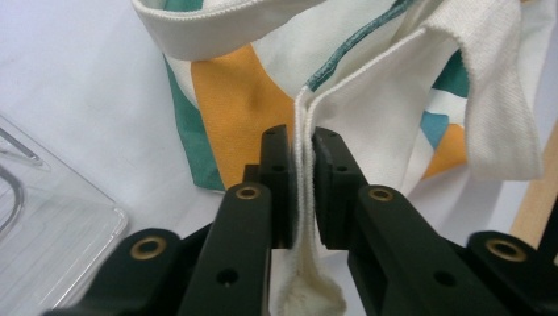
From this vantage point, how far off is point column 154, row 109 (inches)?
Approx. 7.3 inches.

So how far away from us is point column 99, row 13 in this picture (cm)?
Approx. 20.4 centimetres.

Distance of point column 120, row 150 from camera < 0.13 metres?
Nope.

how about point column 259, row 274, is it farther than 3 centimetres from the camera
Yep.

